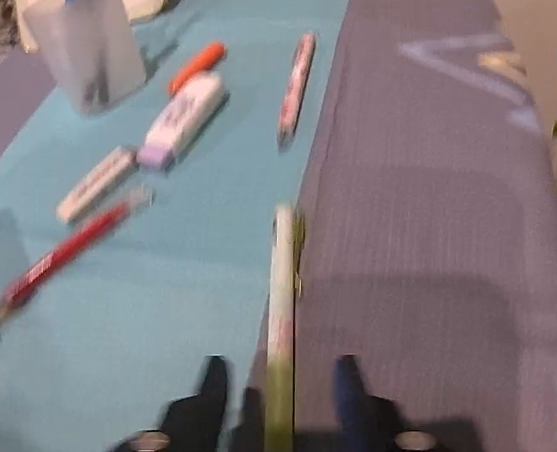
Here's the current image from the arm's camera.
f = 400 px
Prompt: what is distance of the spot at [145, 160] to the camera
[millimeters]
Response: roughly 222 millimeters

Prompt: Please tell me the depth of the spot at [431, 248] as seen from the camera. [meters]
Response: roughly 0.179 meters

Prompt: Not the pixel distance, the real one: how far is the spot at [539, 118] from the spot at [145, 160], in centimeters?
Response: roughly 26.7 centimeters

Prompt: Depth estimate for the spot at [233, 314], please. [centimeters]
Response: roughly 16.9 centimeters

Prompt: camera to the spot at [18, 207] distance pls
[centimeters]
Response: roughly 22.7 centimeters

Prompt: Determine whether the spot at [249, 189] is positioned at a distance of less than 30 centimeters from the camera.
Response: yes

